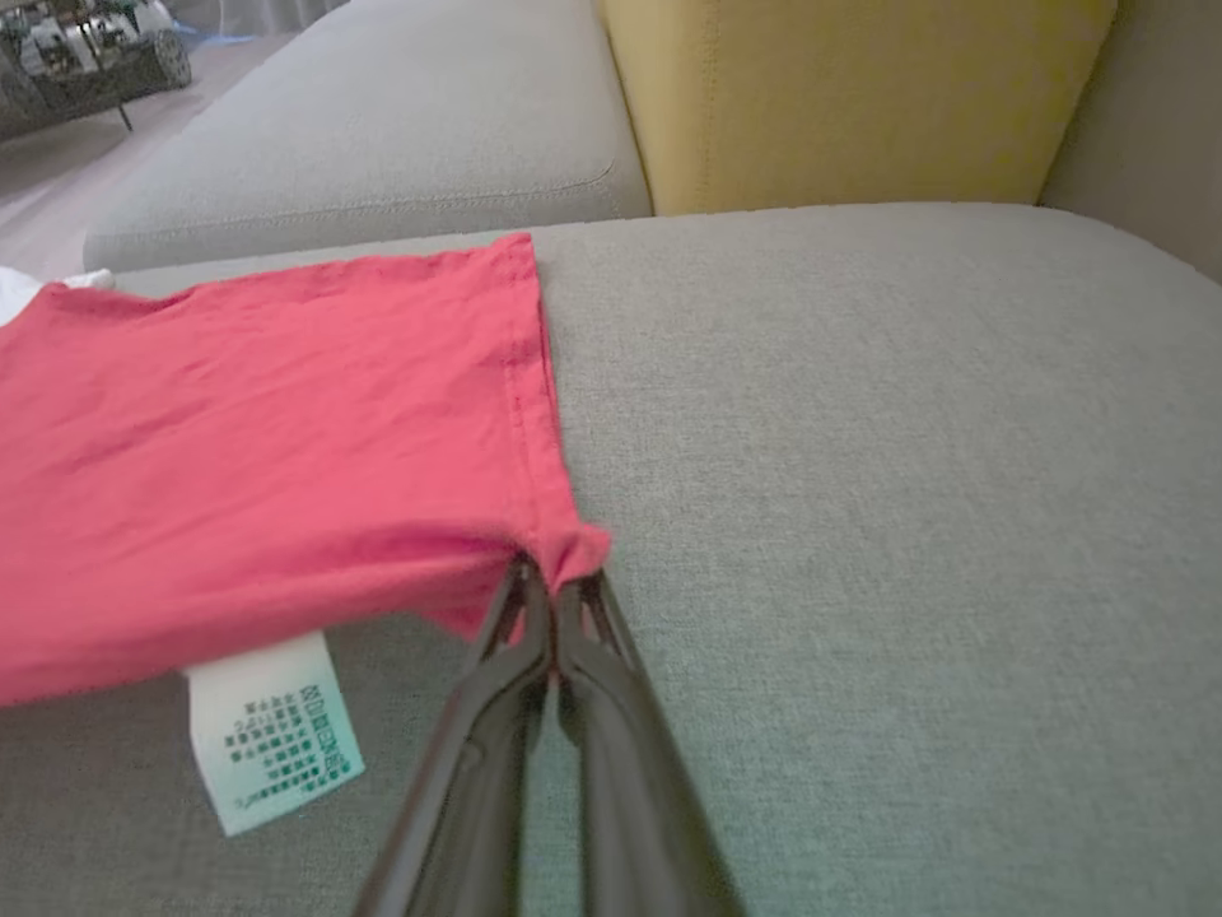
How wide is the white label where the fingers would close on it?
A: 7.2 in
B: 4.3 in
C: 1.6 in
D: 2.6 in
C
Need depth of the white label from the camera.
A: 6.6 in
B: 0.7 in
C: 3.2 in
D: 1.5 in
A
